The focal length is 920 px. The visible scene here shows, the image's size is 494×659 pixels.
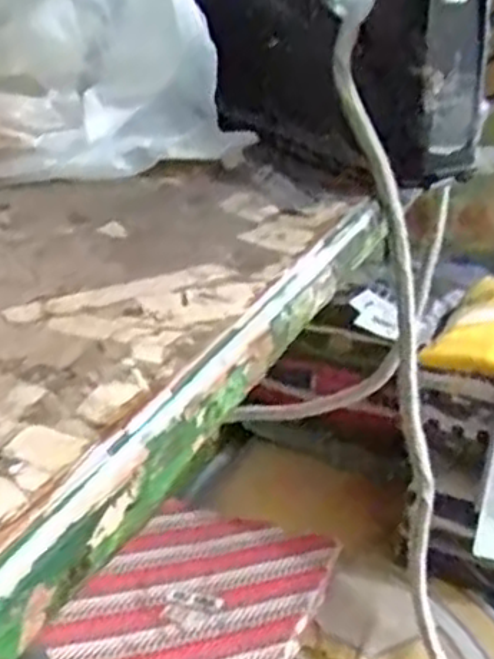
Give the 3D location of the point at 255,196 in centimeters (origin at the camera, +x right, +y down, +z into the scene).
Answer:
(0.4, -5.6, 38.7)

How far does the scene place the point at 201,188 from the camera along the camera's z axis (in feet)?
1.299

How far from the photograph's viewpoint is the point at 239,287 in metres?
0.306

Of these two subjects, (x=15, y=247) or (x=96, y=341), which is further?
(x=15, y=247)

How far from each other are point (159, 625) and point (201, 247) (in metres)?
0.582

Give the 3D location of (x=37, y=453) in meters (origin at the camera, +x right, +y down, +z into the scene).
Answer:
(-0.049, 0.029, 0.215)

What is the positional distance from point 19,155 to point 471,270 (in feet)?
3.850

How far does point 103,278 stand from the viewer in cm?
30.8

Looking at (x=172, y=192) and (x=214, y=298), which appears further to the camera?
(x=172, y=192)

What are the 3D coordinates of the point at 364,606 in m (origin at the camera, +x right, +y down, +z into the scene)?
(0.118, 0.278, 0.916)

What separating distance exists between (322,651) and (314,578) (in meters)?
0.072

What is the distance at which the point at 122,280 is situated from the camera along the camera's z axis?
308mm

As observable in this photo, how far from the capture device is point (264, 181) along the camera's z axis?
0.400 meters

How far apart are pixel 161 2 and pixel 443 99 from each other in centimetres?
12.7

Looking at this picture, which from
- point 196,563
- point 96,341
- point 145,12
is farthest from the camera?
point 196,563

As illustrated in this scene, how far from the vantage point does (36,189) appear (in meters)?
0.383

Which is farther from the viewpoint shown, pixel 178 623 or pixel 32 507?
pixel 178 623

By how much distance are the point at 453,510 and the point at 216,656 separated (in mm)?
290

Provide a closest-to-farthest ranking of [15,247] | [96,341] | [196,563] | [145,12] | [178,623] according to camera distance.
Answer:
[96,341], [15,247], [145,12], [178,623], [196,563]

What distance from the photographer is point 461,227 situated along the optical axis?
1.594m

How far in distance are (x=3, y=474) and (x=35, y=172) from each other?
19.8 centimetres

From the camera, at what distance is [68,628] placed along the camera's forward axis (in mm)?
819

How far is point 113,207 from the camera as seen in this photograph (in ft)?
1.214
